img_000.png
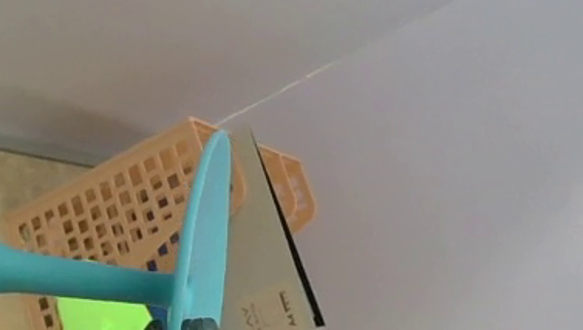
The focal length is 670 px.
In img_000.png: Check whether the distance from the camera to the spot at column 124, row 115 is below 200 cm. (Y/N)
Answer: Y.
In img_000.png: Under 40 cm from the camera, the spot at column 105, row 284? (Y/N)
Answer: Y.
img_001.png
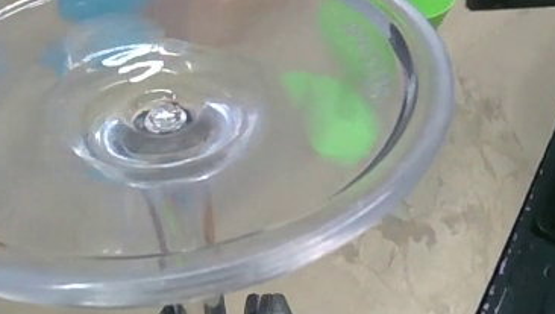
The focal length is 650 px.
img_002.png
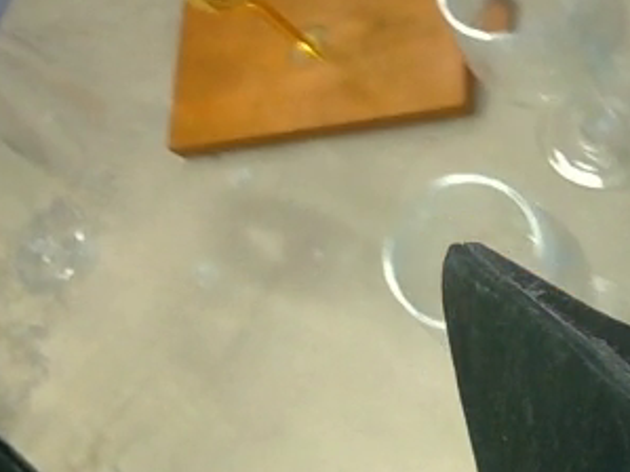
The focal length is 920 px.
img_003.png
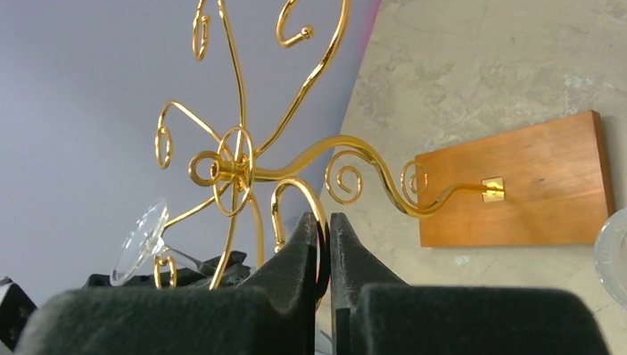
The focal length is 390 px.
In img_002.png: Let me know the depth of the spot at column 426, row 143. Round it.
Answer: Around 56 cm.
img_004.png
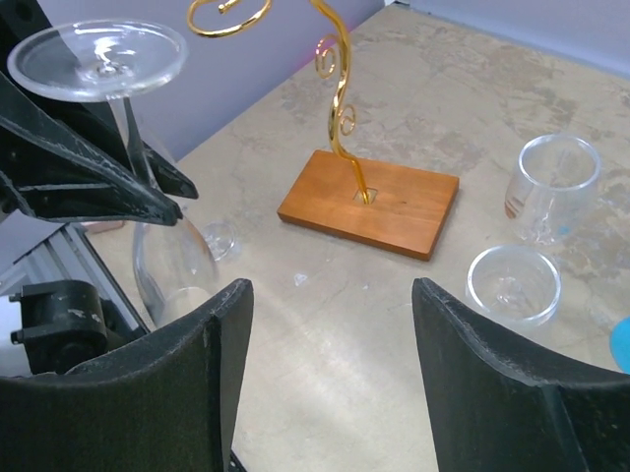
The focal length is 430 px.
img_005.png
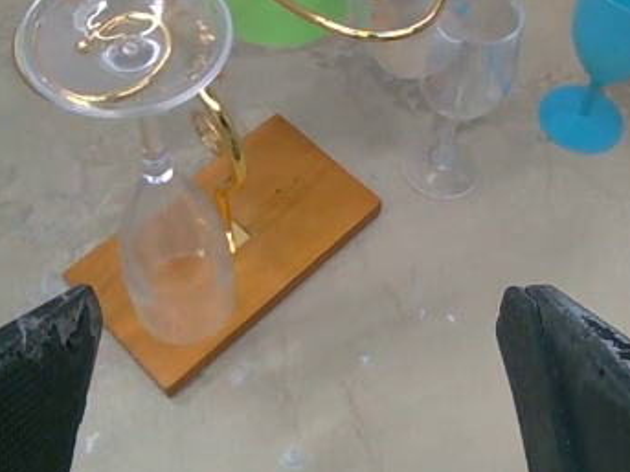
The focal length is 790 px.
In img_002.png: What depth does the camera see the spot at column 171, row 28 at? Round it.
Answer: Roughly 69 cm.
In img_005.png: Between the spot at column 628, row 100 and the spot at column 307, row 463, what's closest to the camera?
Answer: Looks like the spot at column 307, row 463.
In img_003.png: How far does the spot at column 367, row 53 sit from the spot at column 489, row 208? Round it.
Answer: Estimated: 37 cm.
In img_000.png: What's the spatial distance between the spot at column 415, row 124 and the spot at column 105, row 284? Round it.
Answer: approx 89 cm
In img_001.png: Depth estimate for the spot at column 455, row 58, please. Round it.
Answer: I'd say 66 cm.
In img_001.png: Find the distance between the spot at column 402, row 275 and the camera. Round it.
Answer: The spot at column 402, row 275 sits about 50 cm away.
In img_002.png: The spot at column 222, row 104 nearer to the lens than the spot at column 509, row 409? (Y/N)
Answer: N.
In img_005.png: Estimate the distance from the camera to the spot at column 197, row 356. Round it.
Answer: It's 55 cm away.
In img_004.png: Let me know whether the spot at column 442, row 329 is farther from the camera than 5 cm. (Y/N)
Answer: Y.
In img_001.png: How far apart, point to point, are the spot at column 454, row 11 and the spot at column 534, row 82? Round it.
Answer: ~11 cm
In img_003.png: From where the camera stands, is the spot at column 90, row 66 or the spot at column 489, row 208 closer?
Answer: Should be the spot at column 489, row 208.
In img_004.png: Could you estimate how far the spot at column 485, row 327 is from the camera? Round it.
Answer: Estimated at 10 cm.
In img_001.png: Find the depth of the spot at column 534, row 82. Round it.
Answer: 66 cm, roughly.
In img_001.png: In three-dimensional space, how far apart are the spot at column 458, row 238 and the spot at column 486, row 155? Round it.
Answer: It comes to 10 cm.
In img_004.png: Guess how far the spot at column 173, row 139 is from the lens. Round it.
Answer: 74 cm.
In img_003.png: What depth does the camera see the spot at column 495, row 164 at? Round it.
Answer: Approximately 42 cm.
